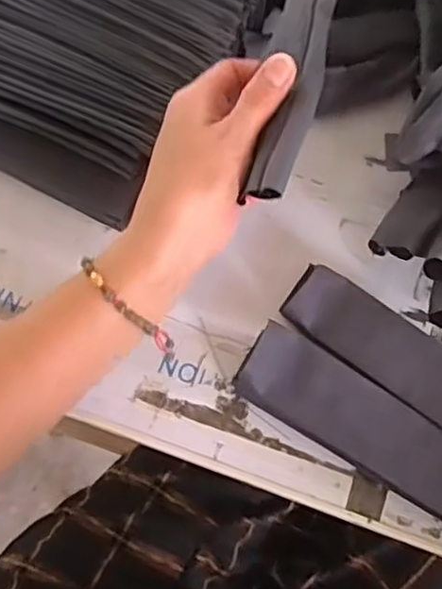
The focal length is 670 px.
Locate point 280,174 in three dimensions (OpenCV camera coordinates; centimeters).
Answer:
(3.2, -6.5, 35.8)

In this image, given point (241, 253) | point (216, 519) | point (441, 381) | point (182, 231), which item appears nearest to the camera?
point (182, 231)

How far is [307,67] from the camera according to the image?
0.380 meters

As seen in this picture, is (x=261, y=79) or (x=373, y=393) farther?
(x=373, y=393)

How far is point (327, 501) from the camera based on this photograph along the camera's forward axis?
16.25 inches

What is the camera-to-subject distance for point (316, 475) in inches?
16.47

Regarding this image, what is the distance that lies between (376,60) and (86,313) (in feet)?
0.959

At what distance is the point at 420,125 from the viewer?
39.9cm

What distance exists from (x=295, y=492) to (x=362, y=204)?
0.205 meters

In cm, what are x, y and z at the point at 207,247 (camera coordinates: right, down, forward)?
(-0.7, -2.6, 37.3)

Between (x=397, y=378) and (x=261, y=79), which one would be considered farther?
(x=397, y=378)

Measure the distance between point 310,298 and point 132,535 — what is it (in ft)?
0.779

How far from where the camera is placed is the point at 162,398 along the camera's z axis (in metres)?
0.430

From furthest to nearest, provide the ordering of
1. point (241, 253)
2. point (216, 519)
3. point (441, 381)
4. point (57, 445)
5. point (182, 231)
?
point (57, 445), point (216, 519), point (241, 253), point (441, 381), point (182, 231)

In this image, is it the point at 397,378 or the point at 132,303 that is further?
the point at 397,378

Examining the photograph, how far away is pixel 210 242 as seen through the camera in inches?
14.68

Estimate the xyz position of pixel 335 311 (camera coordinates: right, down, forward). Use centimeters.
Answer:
(7.4, 1.1, 42.9)

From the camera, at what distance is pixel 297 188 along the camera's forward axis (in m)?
0.475

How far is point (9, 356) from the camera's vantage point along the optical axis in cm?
36.3

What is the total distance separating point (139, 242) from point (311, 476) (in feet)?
0.596

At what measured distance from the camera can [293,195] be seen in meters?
0.474

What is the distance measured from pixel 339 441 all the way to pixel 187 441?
3.69 inches

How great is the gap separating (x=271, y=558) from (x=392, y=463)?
0.194m
